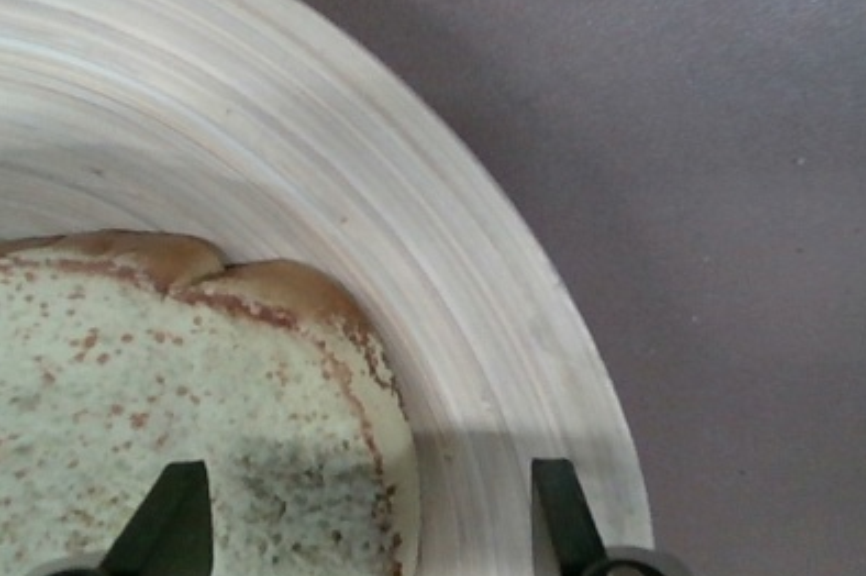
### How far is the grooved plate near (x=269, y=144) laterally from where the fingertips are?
About 1.7cm left.

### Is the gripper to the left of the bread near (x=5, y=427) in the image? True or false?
false

